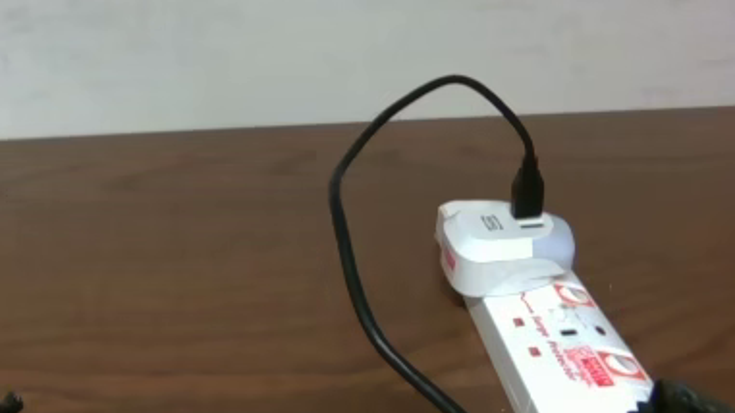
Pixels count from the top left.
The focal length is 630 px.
Q1. The white adapter at [500, 242] is how far from the camera? I need it in centimeters.
A1. 34.0 cm

Q2. Would you say the spot at [95, 392] or the spot at [311, 120] is farther from the camera?
A2. the spot at [311, 120]

Q3. How far away does the spot at [581, 348] sit from the point where this was shot? I need it in centimeters.
A3. 31.4 cm

Q4. is the spot at [720, 329] closer than 80 cm to the camera
A4. yep

Q5. Can you tell me whether the spot at [224, 103] or the spot at [409, 344] is closer to the camera?
A5. the spot at [409, 344]

Q6. Tell me how far into the scene the spot at [251, 356] sits, measured from the camera. I need it in centimeters.
A6. 33.6 cm

